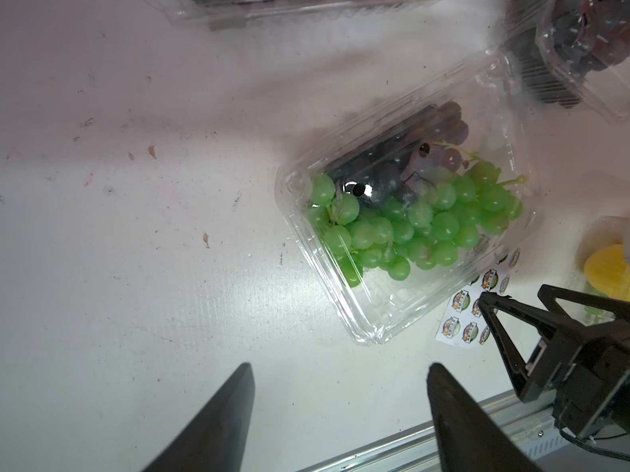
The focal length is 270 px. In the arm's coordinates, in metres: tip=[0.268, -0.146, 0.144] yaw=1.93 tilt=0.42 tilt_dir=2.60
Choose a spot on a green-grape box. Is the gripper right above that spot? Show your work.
Green-grape box: pixel (407, 209)
Spot straight below the gripper: (286, 258)
Gap right in the picture ≈ 0.081 m
Gap up in the picture ≈ 0.041 m
Picture right, in the arm's axes = (cos(yaw), sin(yaw)) = (cos(1.93), sin(1.93)) = (-0.352, 0.936)
Picture up, in the arm's axes = (-sin(yaw), cos(yaw)) = (-0.936, -0.352)
Move = gap right * picture right + gap up * picture up = 0.081 * (-0.352, 0.936) + 0.041 * (-0.936, -0.352) = (-0.067, 0.061) m
Target = tip + move = (0.268, -0.146) + (-0.067, 0.061) = (0.201, -0.085) m
Length of the move = sqrt((-0.067)^2 + 0.061^2) = 0.091 m
Lined up (within 0.02 m)? 0.091 >= 0.02, so no
